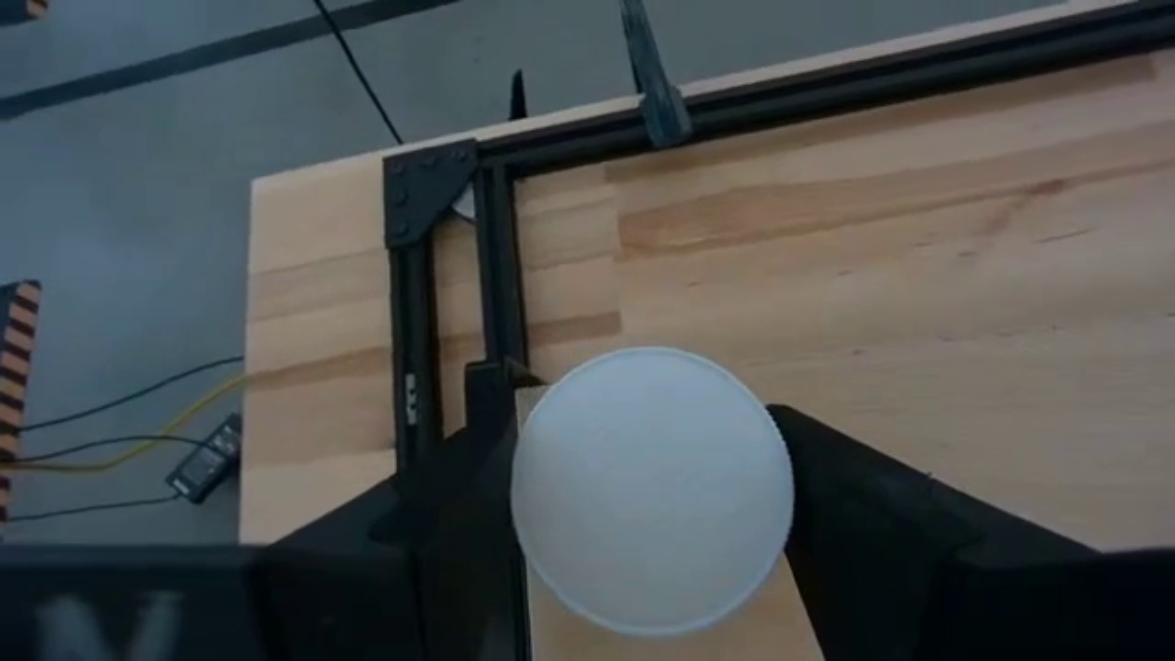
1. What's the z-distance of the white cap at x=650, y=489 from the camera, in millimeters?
93
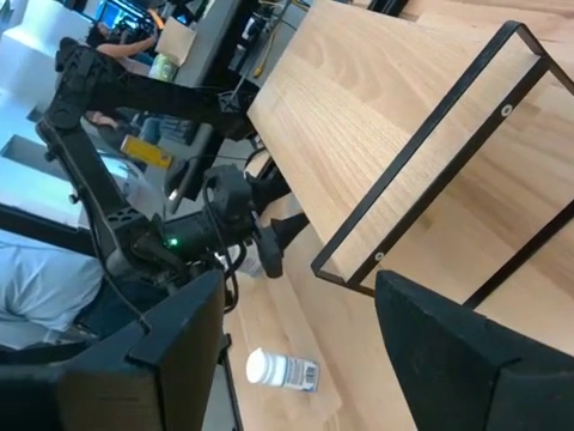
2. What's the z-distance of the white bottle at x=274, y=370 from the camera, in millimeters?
466
